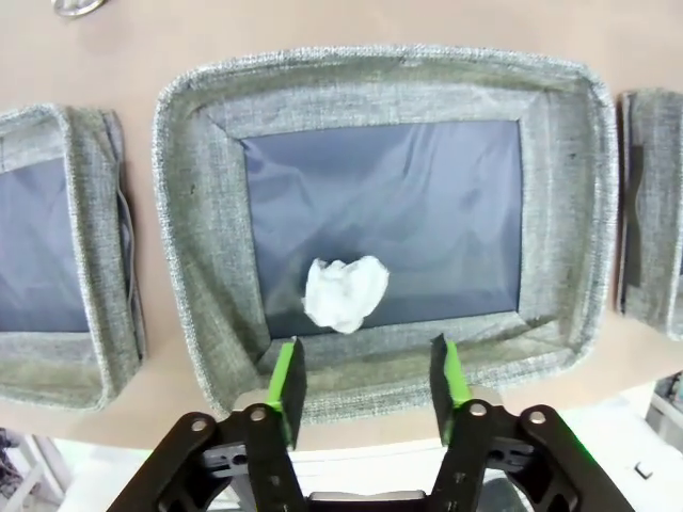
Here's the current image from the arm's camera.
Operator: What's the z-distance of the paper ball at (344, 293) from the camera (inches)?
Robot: The paper ball at (344, 293) sits about 10.8 inches away.
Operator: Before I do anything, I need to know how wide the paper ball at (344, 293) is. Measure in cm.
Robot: Around 5.4 centimetres, I'd say.
